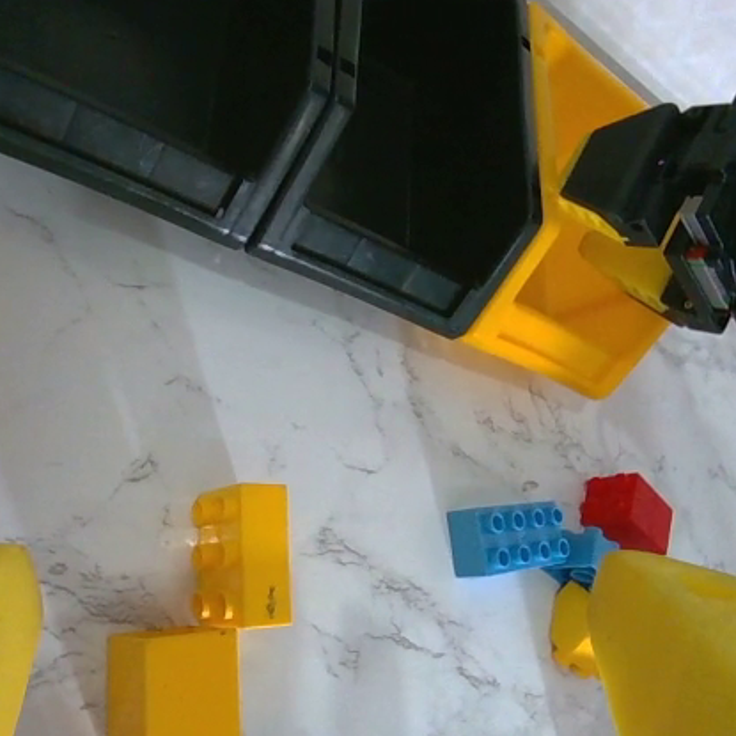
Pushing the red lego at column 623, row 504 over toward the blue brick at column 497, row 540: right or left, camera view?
left
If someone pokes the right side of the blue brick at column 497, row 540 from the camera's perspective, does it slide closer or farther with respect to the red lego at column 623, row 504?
farther
